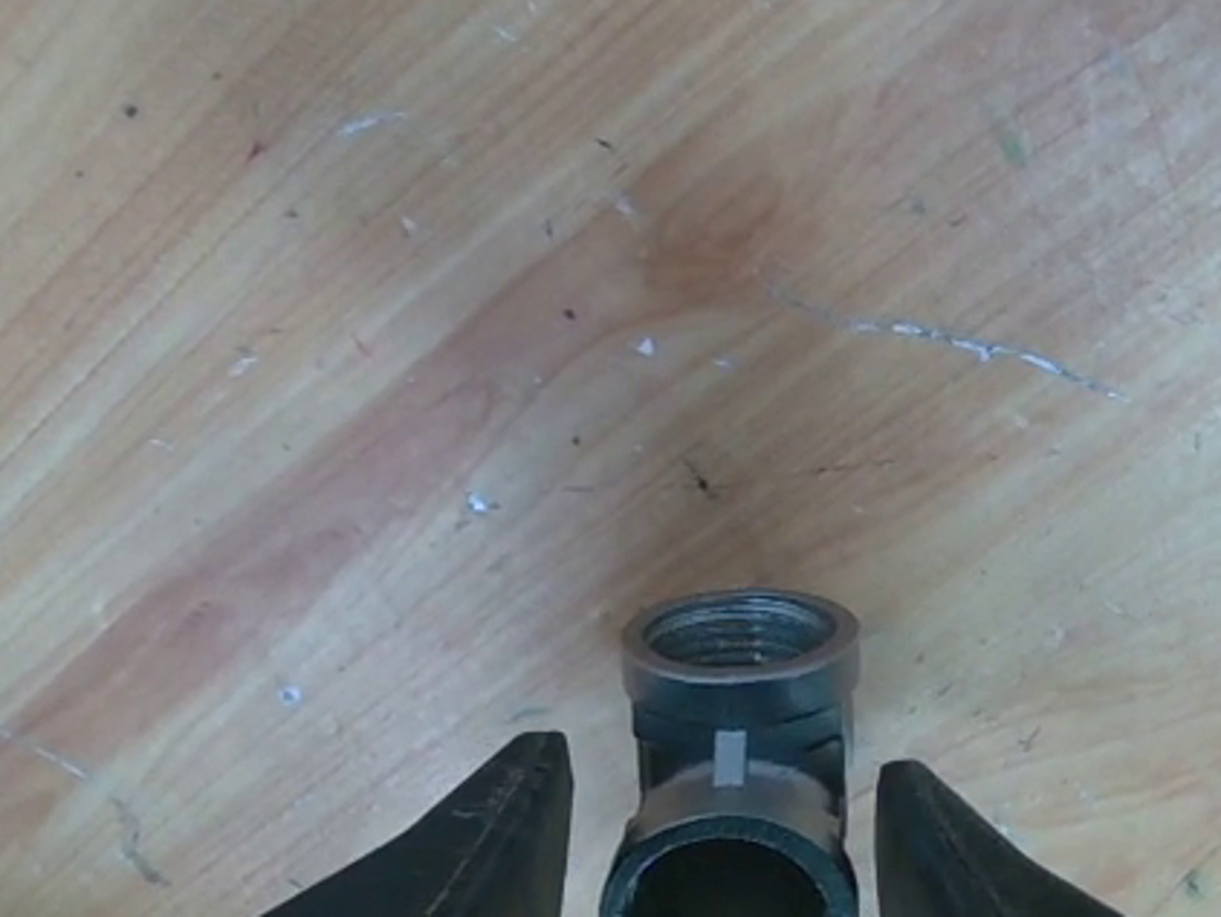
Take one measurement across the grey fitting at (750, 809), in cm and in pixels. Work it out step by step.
True size ≈ 2.1 cm
Edges: (637, 809), (843, 809)
Size in pixels = 843 - 637 = 206 px
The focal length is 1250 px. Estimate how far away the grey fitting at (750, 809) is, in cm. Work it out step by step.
Distance from the camera = focal length * true size / size in pixels = 1250 * 2.1 / 206 = 12.7 cm
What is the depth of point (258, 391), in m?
0.154
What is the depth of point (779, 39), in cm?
13.4
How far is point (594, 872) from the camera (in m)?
0.177
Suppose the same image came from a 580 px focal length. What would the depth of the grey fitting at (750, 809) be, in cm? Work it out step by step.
Distance from the camera = focal length * true size / size in pixels = 580 * 2.1 / 206 = 5.9 cm
